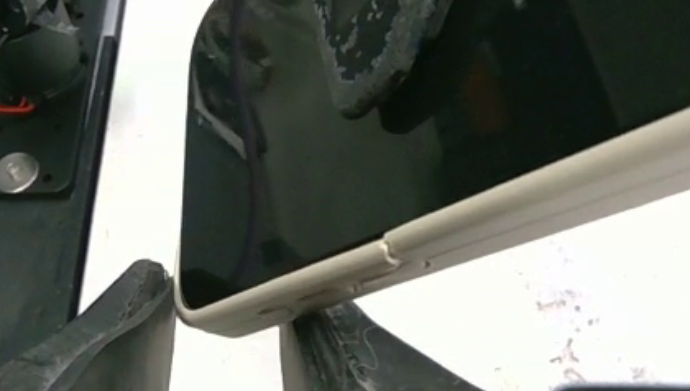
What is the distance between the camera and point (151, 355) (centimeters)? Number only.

11.3

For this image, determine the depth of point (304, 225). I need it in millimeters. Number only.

105

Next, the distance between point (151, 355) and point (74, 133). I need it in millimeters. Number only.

358

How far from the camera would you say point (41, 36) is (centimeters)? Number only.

41.0

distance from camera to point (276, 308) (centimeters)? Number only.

11.1

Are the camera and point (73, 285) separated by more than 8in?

yes

